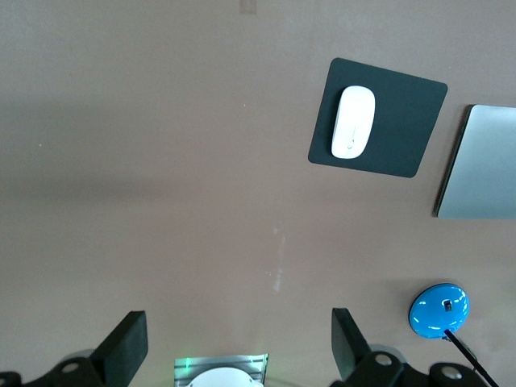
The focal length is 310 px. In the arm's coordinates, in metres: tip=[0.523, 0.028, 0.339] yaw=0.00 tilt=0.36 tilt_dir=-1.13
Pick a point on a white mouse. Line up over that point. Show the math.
White mouse: at (355, 113)
Where the gripper would land: (217, 148)
Gap right in the picture ≈ 0.211 m
Gap up in the picture ≈ 0.048 m
Picture right, in the arm's axes = (cos(yaw), sin(yaw)) = (cos(0.00), sin(0.00)) = (1.000, 0.000)
Picture up, in the arm's axes = (-sin(yaw), cos(yaw)) = (0.000, 1.000)
Move = gap right · picture right + gap up · picture up = 0.211 · (1.000, 0.000) + 0.048 · (0.000, 1.000) = (0.211, 0.048) m
New position = tip + move = (0.523, 0.028) + (0.211, 0.048) = (0.734, 0.076) m
Length of the move = √(0.211² + 0.048²) = 0.216 m
Lined up before moving (within 0.02 m)? 0.216 ≥ 0.02, so no
